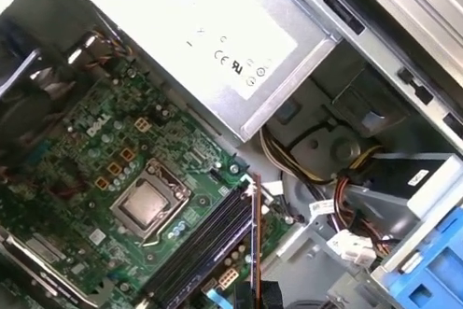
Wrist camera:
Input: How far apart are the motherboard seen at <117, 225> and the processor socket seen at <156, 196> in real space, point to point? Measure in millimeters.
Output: 49 millimetres
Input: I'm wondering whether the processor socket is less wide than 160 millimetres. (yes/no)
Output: yes
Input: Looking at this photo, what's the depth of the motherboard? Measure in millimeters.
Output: 356 millimetres
